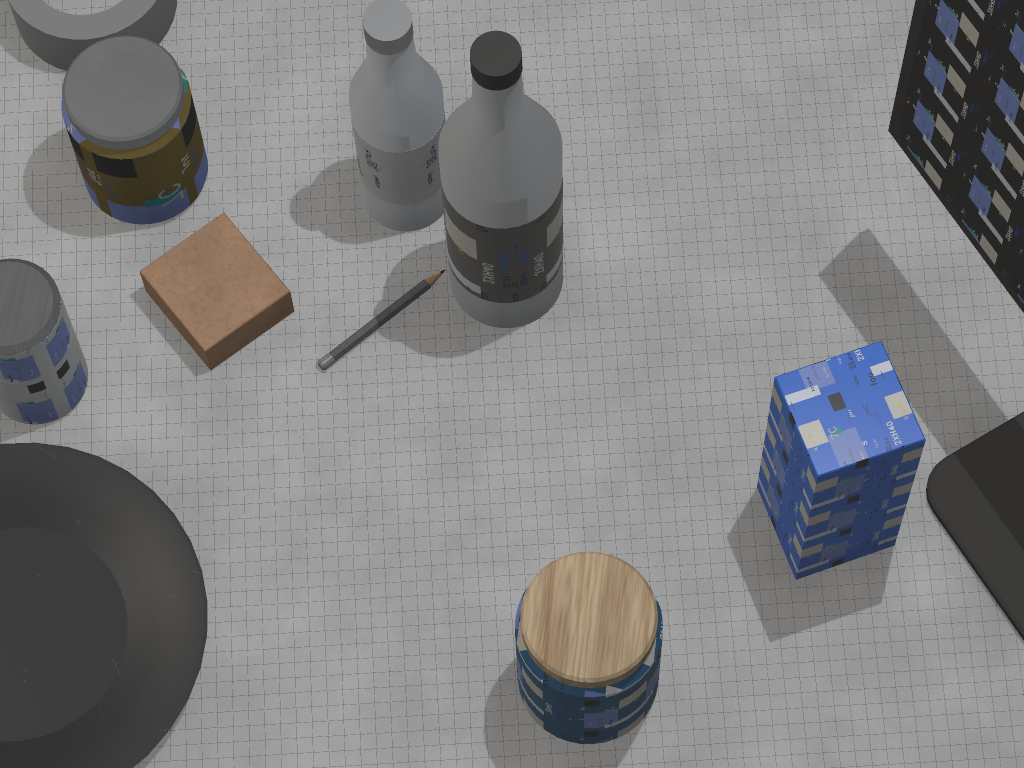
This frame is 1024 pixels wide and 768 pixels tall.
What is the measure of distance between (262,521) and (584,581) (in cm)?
25.7

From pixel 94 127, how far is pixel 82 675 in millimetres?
349

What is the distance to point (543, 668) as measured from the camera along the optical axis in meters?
1.734

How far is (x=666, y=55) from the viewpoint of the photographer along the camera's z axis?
79.87 inches

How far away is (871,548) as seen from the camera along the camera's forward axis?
1.872 meters

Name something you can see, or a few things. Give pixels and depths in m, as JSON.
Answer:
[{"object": "box", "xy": [838, 459], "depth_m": 1.713}]

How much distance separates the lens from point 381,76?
5.952 feet

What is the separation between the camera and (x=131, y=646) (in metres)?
1.862

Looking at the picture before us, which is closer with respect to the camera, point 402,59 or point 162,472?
point 402,59

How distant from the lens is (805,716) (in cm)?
184.2

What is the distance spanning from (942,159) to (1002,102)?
0.131 meters

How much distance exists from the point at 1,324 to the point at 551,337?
0.365 metres

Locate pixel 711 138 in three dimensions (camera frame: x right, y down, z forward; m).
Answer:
(0.136, -0.167, 2.003)

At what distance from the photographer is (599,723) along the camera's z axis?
1.791 meters

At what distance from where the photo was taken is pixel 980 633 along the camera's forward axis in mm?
1861

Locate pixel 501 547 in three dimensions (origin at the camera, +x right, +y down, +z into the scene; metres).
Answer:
(-0.007, 0.105, 1.889)

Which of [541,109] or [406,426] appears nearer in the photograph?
[541,109]
